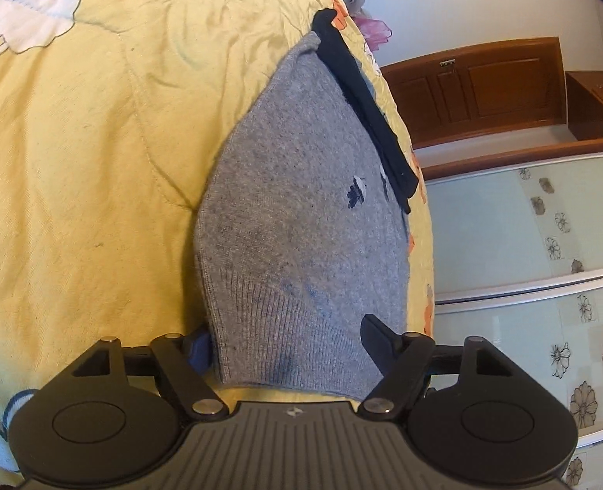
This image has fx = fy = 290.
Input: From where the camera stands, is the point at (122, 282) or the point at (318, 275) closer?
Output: The point at (122, 282)
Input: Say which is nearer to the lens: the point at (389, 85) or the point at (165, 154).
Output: The point at (165, 154)
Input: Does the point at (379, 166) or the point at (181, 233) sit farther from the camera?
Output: The point at (379, 166)
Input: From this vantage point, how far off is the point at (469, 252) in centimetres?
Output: 119.6 centimetres
